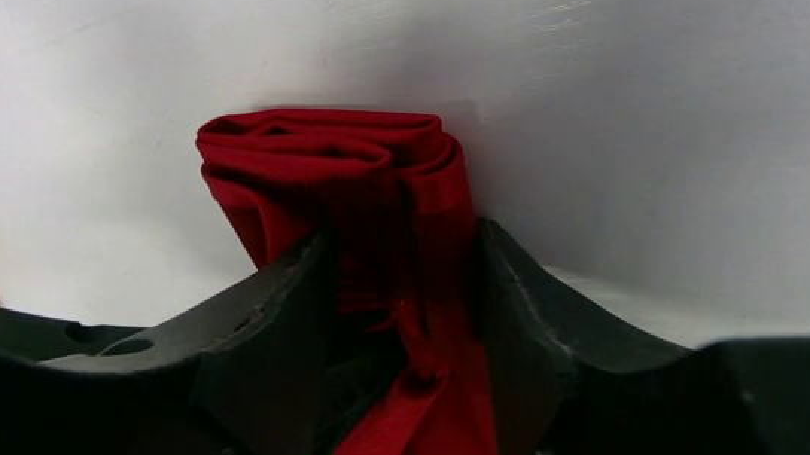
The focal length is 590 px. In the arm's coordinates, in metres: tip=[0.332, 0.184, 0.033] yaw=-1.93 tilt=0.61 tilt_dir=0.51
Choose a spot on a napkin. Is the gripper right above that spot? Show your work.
Napkin: pixel (343, 164)
Where the gripper would land: (406, 236)
Gap right in the image ≈ -0.009 m
Gap up in the image ≈ 0.023 m
Image right, in the arm's axes = (cos(yaw), sin(yaw)) = (cos(-1.93), sin(-1.93)) = (-0.352, -0.936)
Image up, in the arm's axes = (-sin(yaw), cos(yaw)) = (0.936, -0.352)
Move = gap right × image right + gap up × image up = -0.009 × (-0.352, -0.936) + 0.023 × (0.936, -0.352) = (0.025, 0.000) m
Goal = tip + move = (0.332, 0.184) + (0.025, 0.000) = (0.357, 0.184) m
Distance to move = √(0.025² + 0.000²) = 0.025 m
Lined up (within 0.02 m)? 0.025 ≥ 0.02, so no
